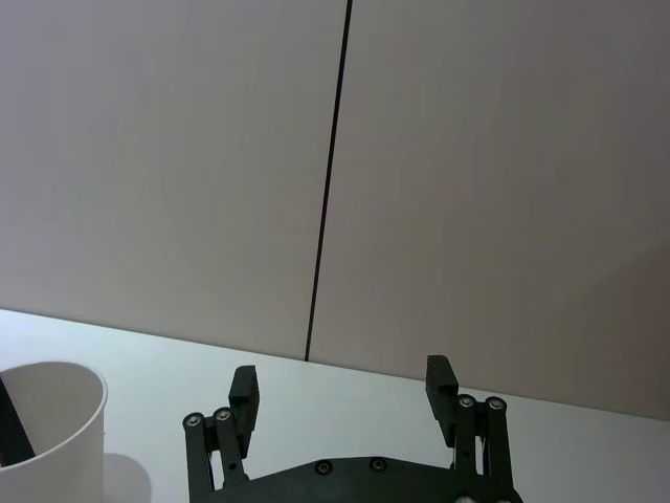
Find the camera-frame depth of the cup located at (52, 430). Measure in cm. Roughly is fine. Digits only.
32

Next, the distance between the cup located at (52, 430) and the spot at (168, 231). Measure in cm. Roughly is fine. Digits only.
24

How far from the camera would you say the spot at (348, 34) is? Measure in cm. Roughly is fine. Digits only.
40

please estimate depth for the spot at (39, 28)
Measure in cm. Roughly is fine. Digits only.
41

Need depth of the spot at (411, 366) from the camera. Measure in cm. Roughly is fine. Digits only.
55

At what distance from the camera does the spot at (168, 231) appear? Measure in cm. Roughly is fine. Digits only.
50

